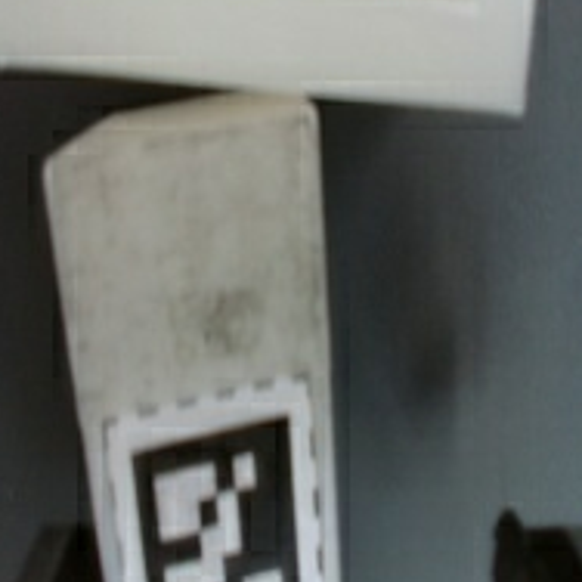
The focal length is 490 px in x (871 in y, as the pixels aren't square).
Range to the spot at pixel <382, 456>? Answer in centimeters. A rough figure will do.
~10 cm
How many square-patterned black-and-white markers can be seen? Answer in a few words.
Just one.
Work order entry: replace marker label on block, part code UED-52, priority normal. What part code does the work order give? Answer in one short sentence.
The part code given is UED-52.
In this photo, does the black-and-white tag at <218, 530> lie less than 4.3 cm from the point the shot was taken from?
nope
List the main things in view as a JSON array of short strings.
["off-white block with dark smudges", "black-and-white square-patterned marker", "pale flat-sided object along the top", "grey surface", "dark tips at the bottom corners"]
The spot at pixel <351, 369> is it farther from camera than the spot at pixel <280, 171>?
yep
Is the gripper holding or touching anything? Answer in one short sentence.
No, the dark tips at the bottom corners don't appear to be holding or touching anything.
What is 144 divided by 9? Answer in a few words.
It is 16.
